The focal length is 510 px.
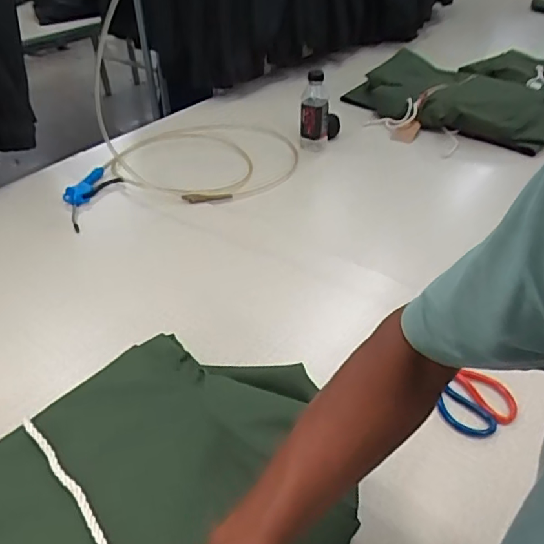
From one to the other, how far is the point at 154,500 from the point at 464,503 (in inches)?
14.31

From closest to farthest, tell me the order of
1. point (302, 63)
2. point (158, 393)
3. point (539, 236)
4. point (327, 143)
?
1. point (539, 236)
2. point (158, 393)
3. point (327, 143)
4. point (302, 63)

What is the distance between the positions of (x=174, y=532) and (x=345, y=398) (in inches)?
7.99

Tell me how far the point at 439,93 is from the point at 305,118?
449 mm

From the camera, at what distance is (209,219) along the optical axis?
3.708 ft

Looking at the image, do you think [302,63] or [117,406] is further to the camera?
[302,63]

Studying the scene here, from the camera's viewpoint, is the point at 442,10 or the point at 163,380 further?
the point at 442,10

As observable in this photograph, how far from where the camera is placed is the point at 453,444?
650 mm

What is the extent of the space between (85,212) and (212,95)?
2.529 feet

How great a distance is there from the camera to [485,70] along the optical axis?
1.71 meters

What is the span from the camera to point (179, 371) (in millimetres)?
582

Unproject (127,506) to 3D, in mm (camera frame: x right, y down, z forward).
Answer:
(-134, 218, 473)

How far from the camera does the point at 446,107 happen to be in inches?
55.48

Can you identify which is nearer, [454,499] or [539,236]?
[539,236]

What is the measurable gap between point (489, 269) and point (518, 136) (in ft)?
3.88

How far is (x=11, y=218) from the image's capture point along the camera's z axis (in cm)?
109.0

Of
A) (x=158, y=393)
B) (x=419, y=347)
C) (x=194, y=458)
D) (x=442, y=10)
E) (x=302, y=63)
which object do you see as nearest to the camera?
(x=419, y=347)

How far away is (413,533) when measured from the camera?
1.863 feet

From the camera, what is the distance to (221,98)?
170.1 centimetres

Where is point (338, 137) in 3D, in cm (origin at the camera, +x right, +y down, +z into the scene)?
(18.2, -37.1, 140.5)

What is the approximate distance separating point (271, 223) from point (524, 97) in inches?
35.31

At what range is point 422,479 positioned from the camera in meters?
0.61

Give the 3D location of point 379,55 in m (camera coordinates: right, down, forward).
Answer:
(0.445, -0.896, 2.110)
